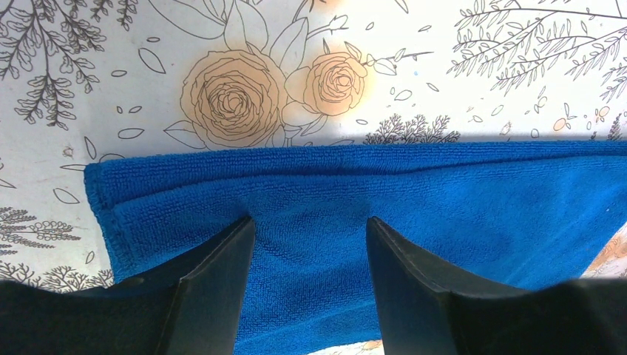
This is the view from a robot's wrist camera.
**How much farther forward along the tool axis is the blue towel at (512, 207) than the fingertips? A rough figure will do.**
3cm or so.

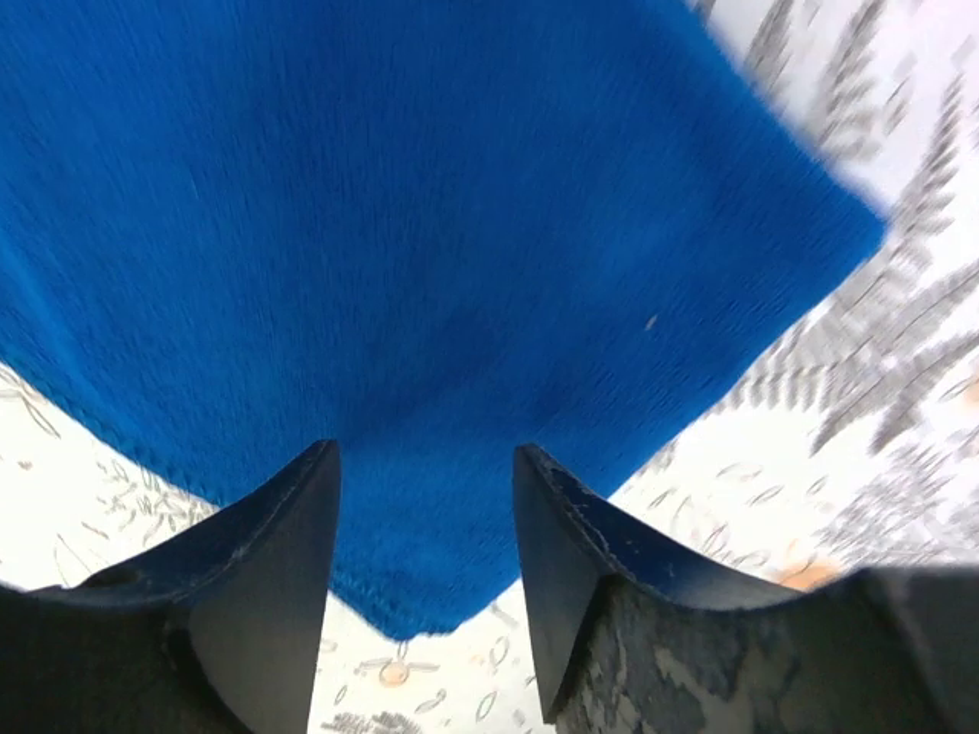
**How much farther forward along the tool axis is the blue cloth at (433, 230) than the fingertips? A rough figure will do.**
4cm or so.

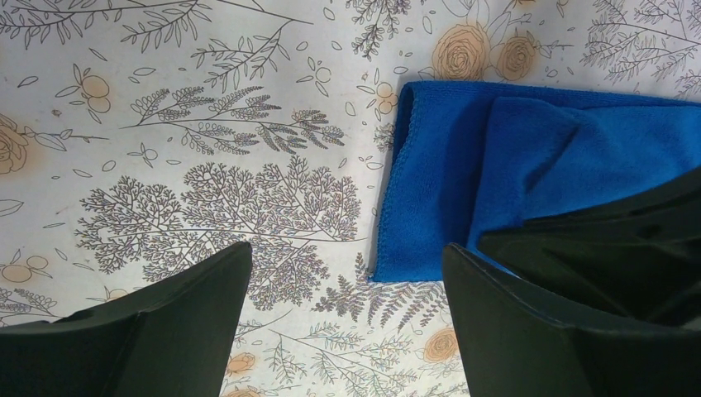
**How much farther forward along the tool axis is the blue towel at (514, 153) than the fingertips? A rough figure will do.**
9cm or so.

